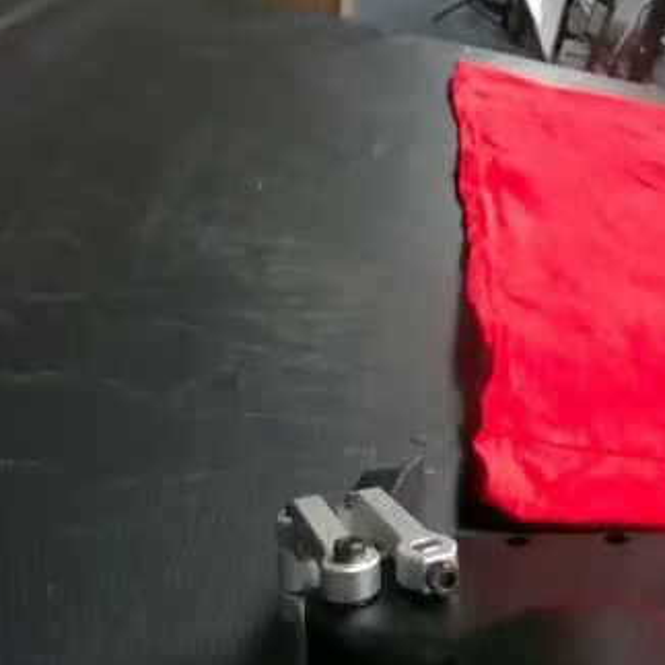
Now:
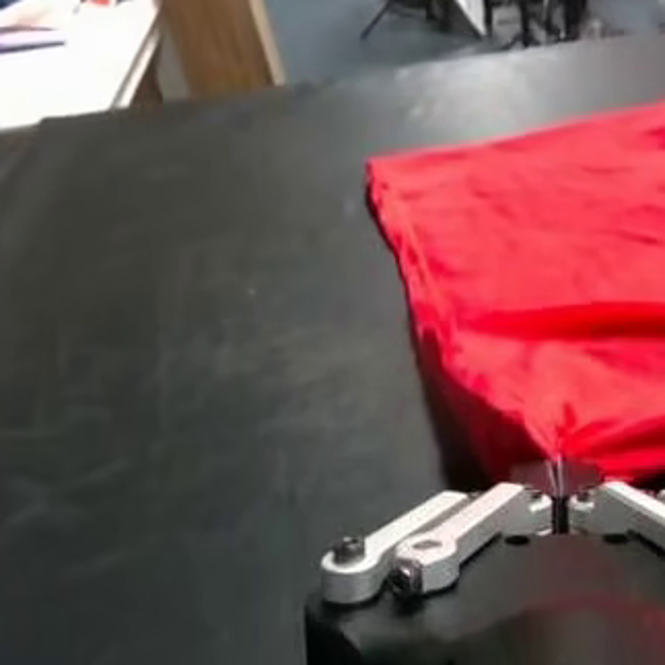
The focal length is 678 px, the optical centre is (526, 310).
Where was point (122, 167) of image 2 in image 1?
[174, 33]
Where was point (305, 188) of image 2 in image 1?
[344, 115]
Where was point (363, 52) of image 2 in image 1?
[432, 29]
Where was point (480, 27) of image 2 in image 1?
[547, 50]
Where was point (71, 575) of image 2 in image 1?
out of view
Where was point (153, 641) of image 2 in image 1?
[48, 466]
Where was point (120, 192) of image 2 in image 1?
[164, 54]
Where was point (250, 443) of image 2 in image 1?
[209, 321]
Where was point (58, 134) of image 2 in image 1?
out of view
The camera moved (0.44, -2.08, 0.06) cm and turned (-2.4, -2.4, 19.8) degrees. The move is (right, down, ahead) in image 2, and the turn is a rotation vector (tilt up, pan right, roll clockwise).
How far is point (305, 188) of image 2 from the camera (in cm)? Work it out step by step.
Match in image 1: (344, 115)
Lens distortion: small
Corrected for the turn = (344, 115) rotated by (2.4, 2.4, -19.8) degrees = (312, 156)
Parallax in y = 156 − 188 = -32 px
Pixels from centre = 156 − 310 = -154 px
Depth = (focal length × move down − pixels from centre × move ahead) ÷ parallax = (678 × (-2.08) − (-154) × 0.06) ÷ (-32) = (-1410.24 − (-9.24)) ÷ (-32) = -1401 ÷ (-32) = 43.8 cm
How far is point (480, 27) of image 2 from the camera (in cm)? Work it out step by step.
Match in image 1: (547, 50)
Lens distortion: small
Corrected for the turn = (547, 50) rotated by (2.4, 2.4, -19.8) degrees = (480, 21)
Parallax in y = 21 − 27 = -6 px, too small to triangulate
Depth ≈ 304.3 cm
